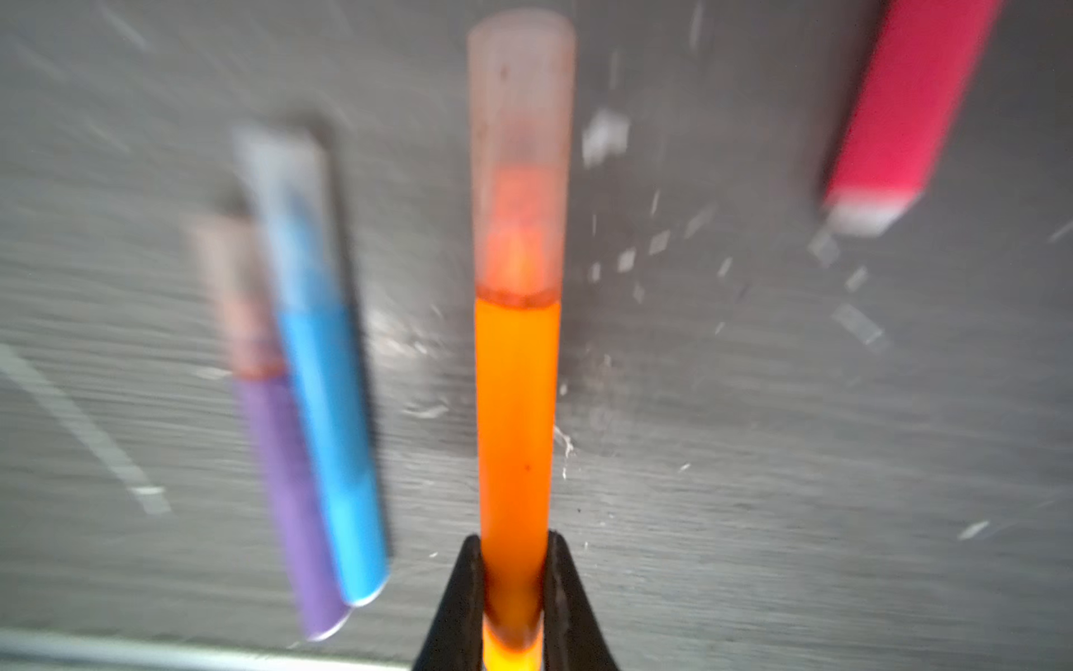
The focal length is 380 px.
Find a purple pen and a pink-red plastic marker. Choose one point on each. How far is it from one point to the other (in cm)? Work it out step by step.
Purple pen: at (225, 239), depth ≈ 9.5 cm
Pink-red plastic marker: at (933, 33), depth ≈ 7.1 cm
Difference across the image ≈ 15.6 cm
Depth difference = 9.5 - 7.1 = 2.4 cm
Straight-line distance = √(difference across the image² + depth difference²) = √(15.6² + 2.4²) = 15.8 cm
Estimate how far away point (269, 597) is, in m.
0.146
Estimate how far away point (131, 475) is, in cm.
12.5
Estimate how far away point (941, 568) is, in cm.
13.8
